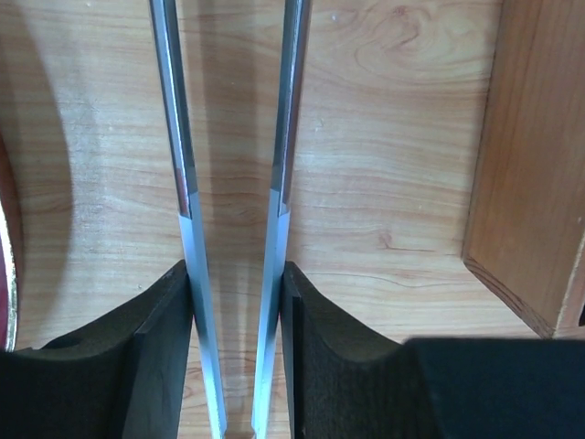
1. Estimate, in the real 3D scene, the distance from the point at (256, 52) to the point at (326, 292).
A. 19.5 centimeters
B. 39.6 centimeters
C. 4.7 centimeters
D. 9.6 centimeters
D.
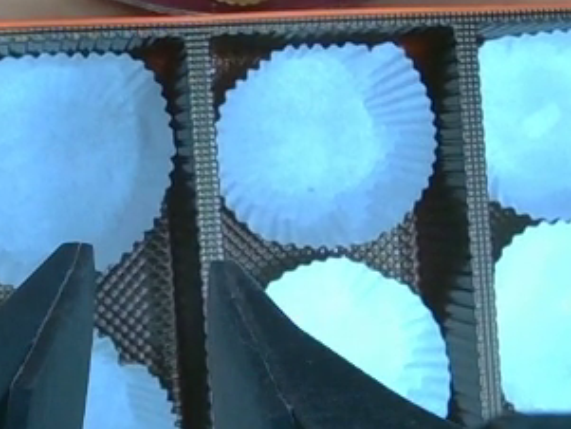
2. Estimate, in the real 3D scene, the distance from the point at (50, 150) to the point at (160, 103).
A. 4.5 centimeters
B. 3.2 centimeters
A.
